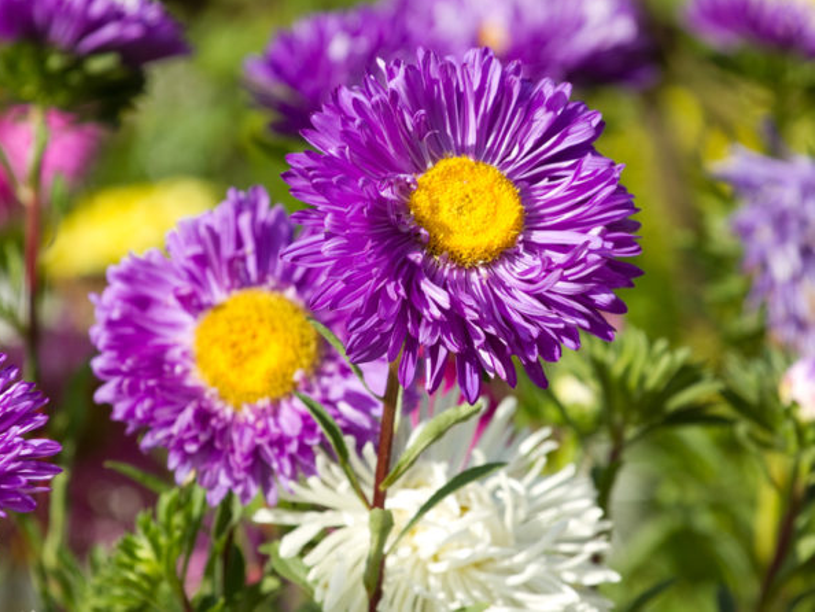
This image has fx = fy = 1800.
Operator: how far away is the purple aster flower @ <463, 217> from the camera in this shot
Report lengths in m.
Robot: It's roughly 0.304 m from the lens.
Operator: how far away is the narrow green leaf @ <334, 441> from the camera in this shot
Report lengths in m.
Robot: It's roughly 0.306 m from the lens.
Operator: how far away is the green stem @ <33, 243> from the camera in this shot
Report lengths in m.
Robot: It's roughly 0.393 m from the lens.
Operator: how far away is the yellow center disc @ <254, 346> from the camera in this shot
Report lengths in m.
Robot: It's roughly 0.343 m from the lens.
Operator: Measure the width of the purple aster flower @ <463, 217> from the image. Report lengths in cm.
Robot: Somewhere near 6.0 cm.
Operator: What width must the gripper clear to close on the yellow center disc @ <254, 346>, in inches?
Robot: That'd be about 0.8 in.
